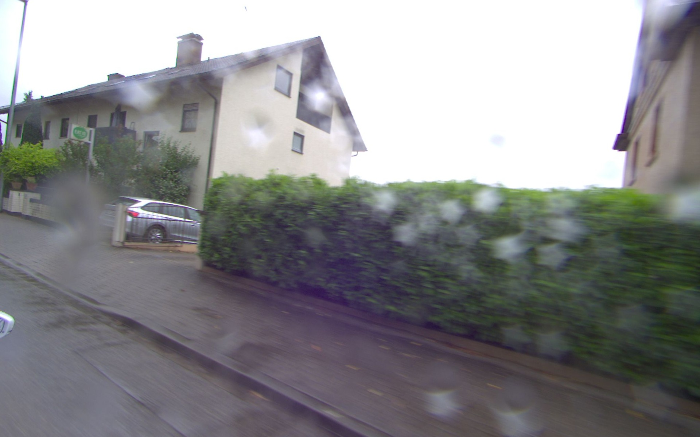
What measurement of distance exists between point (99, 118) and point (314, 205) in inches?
864

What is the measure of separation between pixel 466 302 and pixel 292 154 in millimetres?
16668

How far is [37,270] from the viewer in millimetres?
6522

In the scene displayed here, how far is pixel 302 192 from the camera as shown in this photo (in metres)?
6.19

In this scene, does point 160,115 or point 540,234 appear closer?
point 540,234

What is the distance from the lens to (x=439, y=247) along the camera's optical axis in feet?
15.7

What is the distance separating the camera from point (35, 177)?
1527cm

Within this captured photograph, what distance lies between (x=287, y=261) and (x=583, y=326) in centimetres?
424

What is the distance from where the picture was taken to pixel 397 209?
513cm

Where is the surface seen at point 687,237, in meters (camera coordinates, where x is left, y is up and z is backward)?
(-3.29, -0.09, -3.52)

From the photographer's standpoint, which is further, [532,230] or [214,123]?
[214,123]

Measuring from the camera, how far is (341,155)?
78.6 ft

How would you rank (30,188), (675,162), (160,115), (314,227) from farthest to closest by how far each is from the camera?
1. (160,115)
2. (30,188)
3. (675,162)
4. (314,227)

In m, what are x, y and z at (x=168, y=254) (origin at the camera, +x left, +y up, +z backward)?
(5.19, -0.71, -10.22)

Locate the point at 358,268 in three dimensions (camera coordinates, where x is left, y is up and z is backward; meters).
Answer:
(-0.11, -0.57, -5.33)

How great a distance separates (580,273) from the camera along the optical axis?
394cm

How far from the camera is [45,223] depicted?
1272 cm

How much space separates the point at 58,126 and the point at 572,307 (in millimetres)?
31090

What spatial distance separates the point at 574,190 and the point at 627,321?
1792 mm

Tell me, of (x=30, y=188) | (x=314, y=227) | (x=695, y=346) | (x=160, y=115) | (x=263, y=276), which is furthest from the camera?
(x=160, y=115)

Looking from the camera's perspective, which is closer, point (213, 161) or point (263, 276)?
point (263, 276)

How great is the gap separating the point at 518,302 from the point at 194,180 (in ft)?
50.5

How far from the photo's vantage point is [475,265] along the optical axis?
452cm
